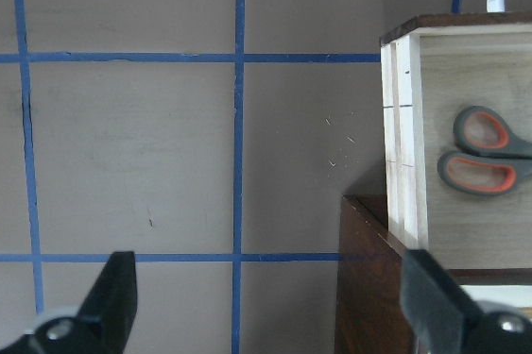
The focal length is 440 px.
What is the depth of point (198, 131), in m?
0.506
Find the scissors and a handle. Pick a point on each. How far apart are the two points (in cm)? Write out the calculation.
Scissors: at (495, 161), depth: about 38.2 cm
Handle: at (495, 3), depth: about 35.5 cm
Difference across the image: about 13.1 cm
Depth difference = 38.2 - 35.5 = 2.7 cm
Total distance = sqrt(difference across the image^2 + depth difference^2) = sqrt(13.1^2 + 2.7^2) = 13.4 cm
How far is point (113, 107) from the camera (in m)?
0.500
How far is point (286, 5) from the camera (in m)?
0.485
